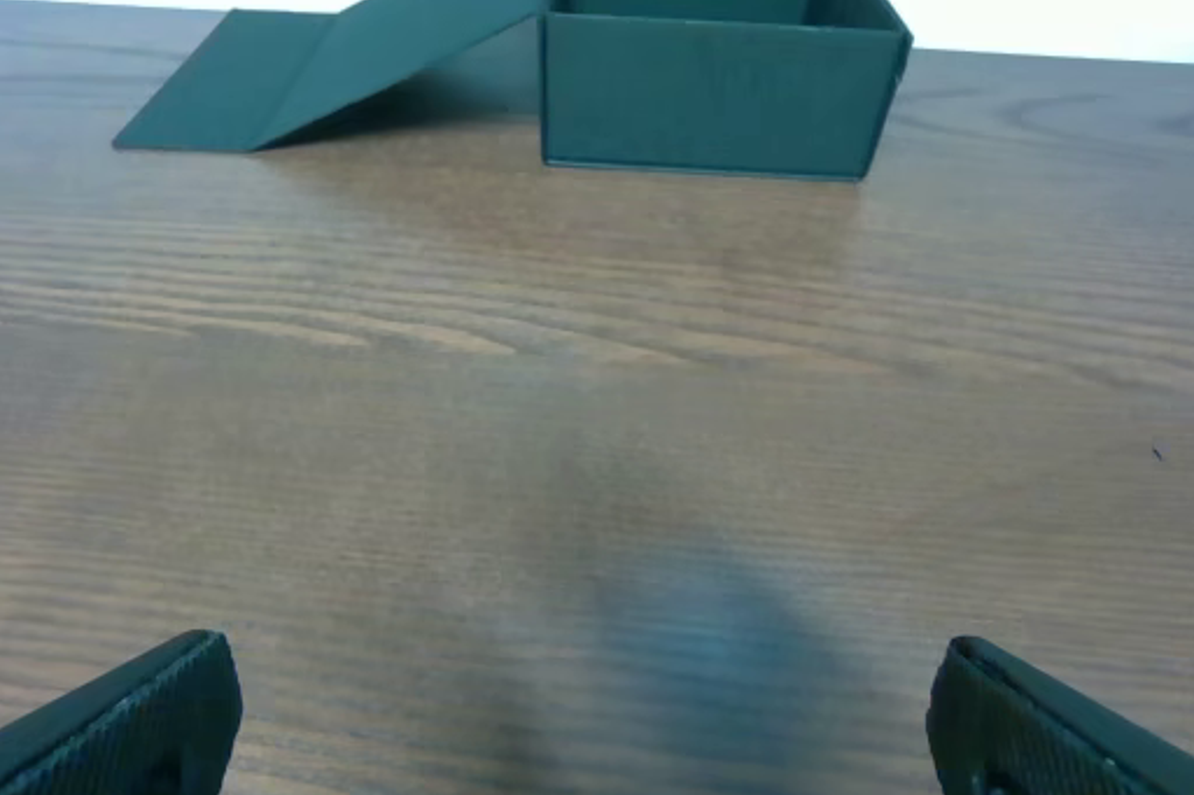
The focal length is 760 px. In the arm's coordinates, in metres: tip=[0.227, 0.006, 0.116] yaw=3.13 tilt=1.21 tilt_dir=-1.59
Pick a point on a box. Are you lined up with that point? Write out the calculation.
Box: pixel (705, 78)
Going straight down, the gripper lands: below the picture
Error right in the picture ≈ 0.065 m
Error up in the picture ≈ 0.347 m
Picture right, in the arm's axes = (cos(yaw), sin(yaw)) = (cos(3.13), sin(3.13)) = (-1.000, 0.012)
Picture up, in the arm's axes = (-sin(yaw), cos(yaw)) = (-0.012, -1.000)
Move = error right * picture right + error up * picture up = 0.065 * (-1.000, 0.012) + 0.347 * (-0.012, -1.000) = (-0.069, -0.346) m
Target = tip + move = (0.227, 0.006) + (-0.069, -0.346) = (0.158, -0.340) m
Length of the move = sqrt((-0.069)^2 + (-0.346)^2) = 0.353 m
Lined up (within 0.02 m)? 0.353 >= 0.02, so no
